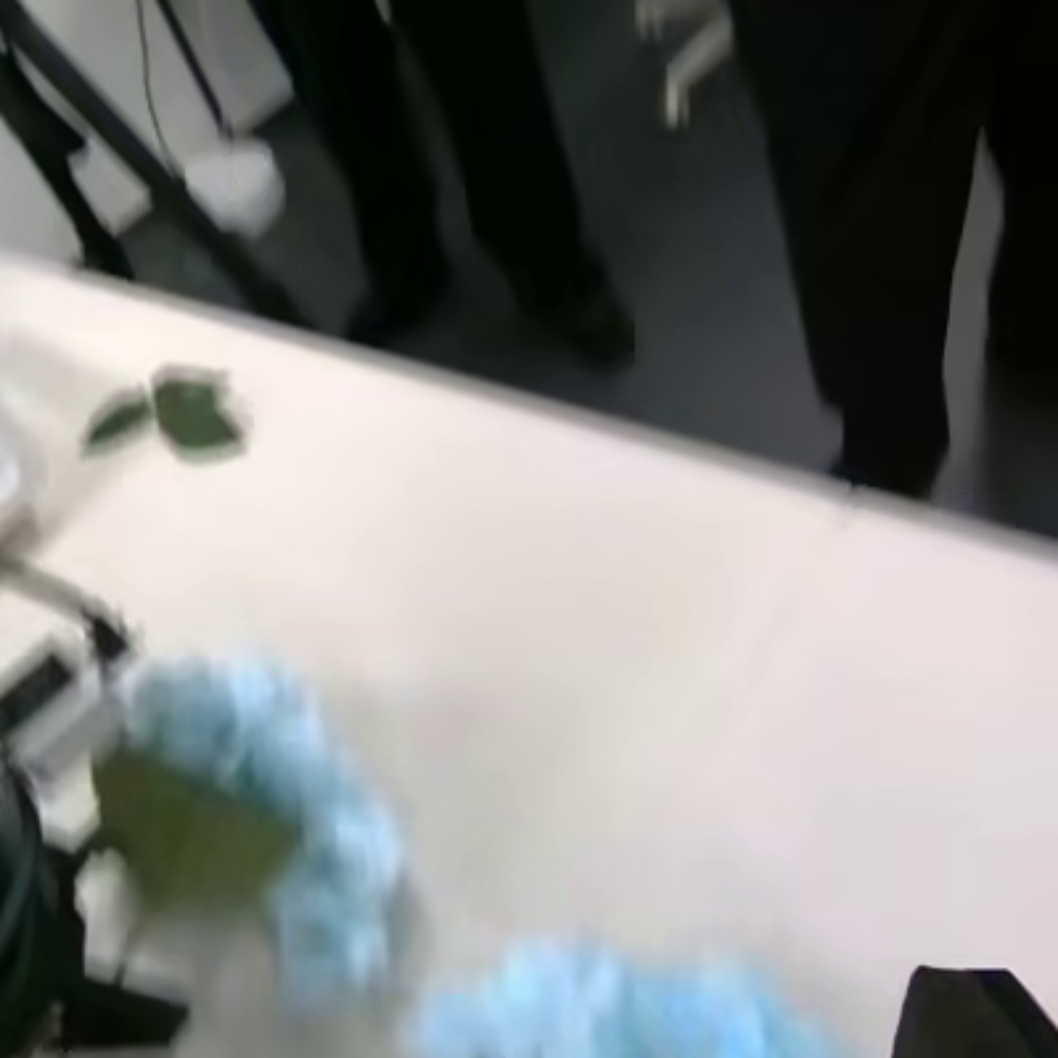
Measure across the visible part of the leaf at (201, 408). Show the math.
True span ≈ 4.8 cm
Edges: (159, 425), (225, 399)
Span in the image = √((225 - 159)² + (425 - 399)²) = 71 px
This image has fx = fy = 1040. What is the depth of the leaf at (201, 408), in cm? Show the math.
Distance from the camera = focal length · true span / span in the image = 1040 · 4.8 / 71 = 70.3 cm
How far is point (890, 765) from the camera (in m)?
0.40
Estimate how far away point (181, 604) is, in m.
0.59
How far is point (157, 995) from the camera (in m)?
0.37
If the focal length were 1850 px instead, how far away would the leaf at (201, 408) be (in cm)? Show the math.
Distance from the camera = focal length · true span / span in the image = 1850 · 4.8 / 71 = 125.1 cm
